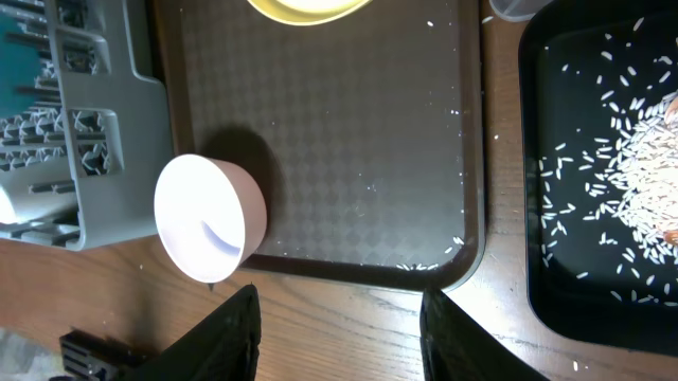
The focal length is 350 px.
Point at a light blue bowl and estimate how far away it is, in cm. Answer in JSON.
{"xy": [19, 61], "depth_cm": 31.7}
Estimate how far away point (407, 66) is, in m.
0.249
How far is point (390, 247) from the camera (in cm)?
27.7
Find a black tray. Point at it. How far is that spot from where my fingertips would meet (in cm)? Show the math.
Where the fingertips would meet: pixel (335, 315), depth: about 9.5 cm
Black tray: pixel (333, 104), depth: about 28.2 cm
Forward = object depth - fingertip depth = 28.2 - 9.5 = 18.7 cm
Right of the fingertips: about -0.2 cm
Down from the fingertips: about -10.5 cm
Straight-line distance = sqrt(forward^2 + right^2 + down^2) = sqrt(18.7^2 + (-0.2)^2 + (-10.5)^2) = 21.4 cm
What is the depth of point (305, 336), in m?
0.338
